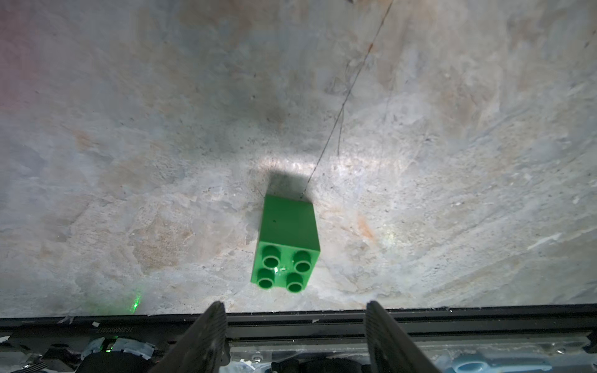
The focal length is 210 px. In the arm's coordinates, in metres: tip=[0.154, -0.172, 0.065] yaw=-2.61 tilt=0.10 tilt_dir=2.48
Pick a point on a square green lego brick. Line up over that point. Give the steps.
Square green lego brick: at (287, 253)
Spot straight below the gripper: (293, 271)
Gap right in the picture ≈ -0.003 m
Gap up in the picture ≈ 0.010 m
Picture right, in the arm's axes = (cos(yaw), sin(yaw)) = (cos(-2.61), sin(-2.61)) = (-0.862, -0.507)
Picture up, in the arm's axes = (-sin(yaw), cos(yaw)) = (0.507, -0.862)
Move = gap right * picture right + gap up * picture up = -0.003 * (-0.862, -0.507) + 0.010 * (0.507, -0.862) = (0.008, -0.007) m
Goal = tip + move = (0.154, -0.172) + (0.008, -0.007) = (0.162, -0.179) m
Length of the move = sqrt(0.008^2 + (-0.007)^2) = 0.011 m
Lined up already (within 0.02 m)? 0.011 < 0.02, so yes
